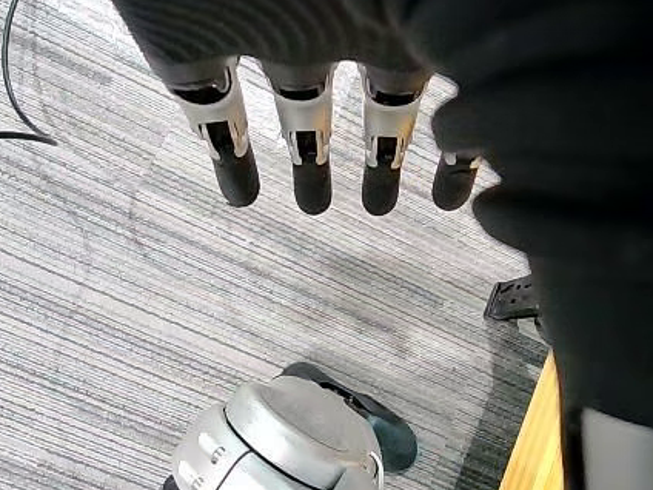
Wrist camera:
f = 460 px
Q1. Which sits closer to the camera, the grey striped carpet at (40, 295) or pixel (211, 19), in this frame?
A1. pixel (211, 19)

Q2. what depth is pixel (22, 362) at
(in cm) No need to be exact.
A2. approximately 52 centimetres

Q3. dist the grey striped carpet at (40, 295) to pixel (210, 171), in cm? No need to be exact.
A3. approximately 23 centimetres

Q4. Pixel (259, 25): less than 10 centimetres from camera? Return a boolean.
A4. true

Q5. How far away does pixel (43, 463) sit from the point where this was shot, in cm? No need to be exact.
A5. approximately 51 centimetres

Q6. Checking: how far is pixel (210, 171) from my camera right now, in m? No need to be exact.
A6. approximately 0.57 metres

